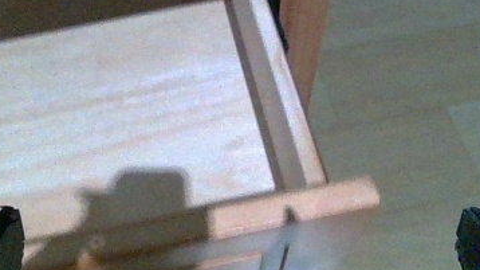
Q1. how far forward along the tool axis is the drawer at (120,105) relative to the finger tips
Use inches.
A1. Something like 10.5 inches.

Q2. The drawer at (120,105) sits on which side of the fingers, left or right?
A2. Left, judging by the image.

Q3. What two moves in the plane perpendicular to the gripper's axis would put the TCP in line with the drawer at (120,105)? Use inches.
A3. It's 2.5 inches to the left and 5.0 inches down in the gripper's frame.

